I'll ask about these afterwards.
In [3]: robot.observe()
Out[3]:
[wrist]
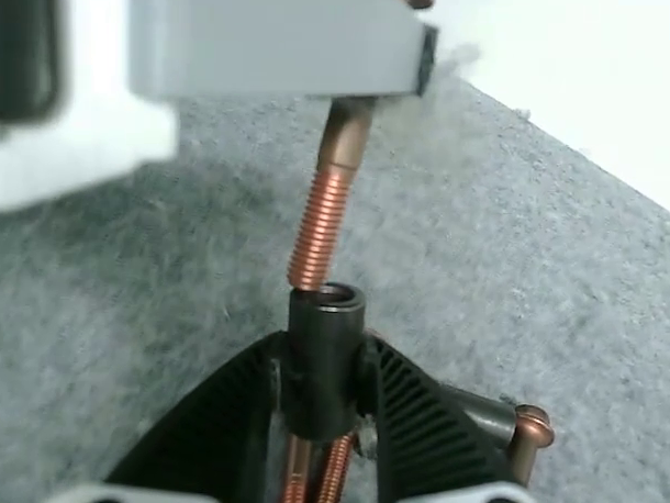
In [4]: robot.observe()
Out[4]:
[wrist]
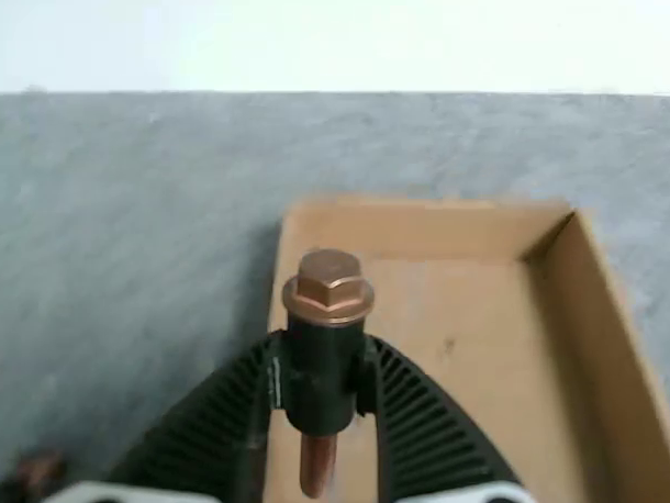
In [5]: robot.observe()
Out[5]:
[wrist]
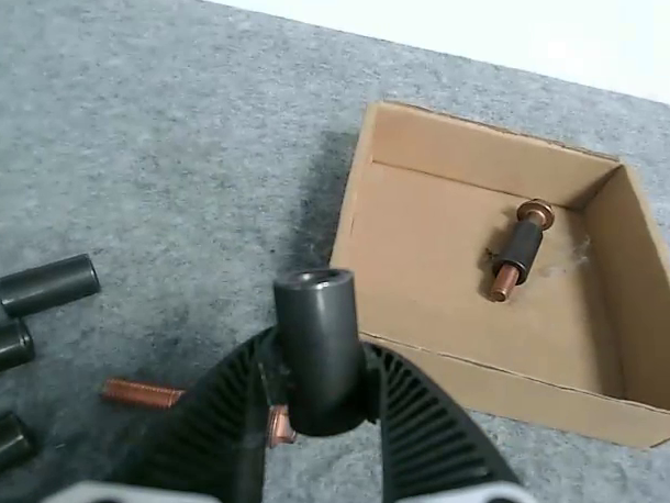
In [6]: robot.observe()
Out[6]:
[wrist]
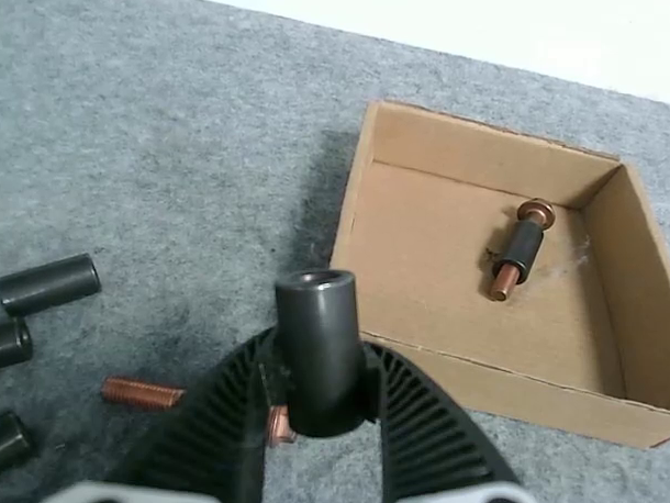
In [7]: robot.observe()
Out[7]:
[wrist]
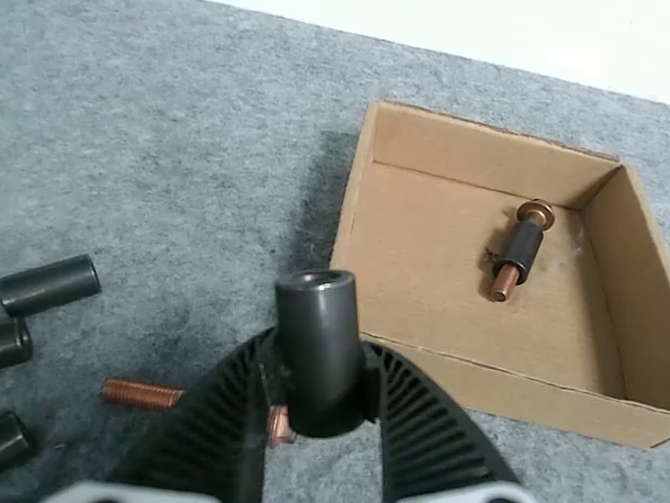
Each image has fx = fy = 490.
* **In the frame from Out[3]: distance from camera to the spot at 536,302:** 0.267m
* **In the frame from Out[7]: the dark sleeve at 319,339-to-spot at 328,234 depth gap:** 0.150m
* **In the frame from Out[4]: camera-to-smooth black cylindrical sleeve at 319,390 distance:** 0.118m
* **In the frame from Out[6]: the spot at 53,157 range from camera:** 0.264m
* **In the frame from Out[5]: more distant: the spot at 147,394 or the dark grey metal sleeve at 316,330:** the spot at 147,394
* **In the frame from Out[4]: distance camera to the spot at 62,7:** 0.346m
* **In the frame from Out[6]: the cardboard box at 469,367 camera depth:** 0.179m
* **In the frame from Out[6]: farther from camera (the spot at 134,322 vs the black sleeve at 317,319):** the spot at 134,322
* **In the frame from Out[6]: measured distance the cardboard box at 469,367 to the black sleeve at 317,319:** 0.093m
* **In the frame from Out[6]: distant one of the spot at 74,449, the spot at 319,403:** the spot at 74,449
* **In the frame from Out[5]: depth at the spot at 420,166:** 0.301m
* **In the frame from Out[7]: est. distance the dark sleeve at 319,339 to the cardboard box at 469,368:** 0.091m
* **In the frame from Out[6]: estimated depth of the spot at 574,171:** 0.286m
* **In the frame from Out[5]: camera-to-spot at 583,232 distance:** 0.293m
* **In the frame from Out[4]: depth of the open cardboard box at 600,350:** 0.225m
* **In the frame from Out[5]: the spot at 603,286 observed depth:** 0.264m
